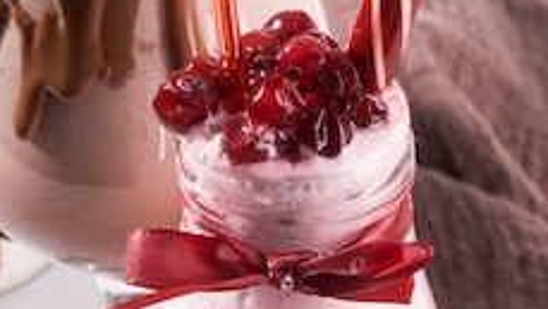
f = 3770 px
Measured end to end, the red ribbon bow at (254, 267) is approximately 2.4 inches.
Seen from the camera, the tall footed glass at (82, 128) lies at a depth of 33.9 inches.
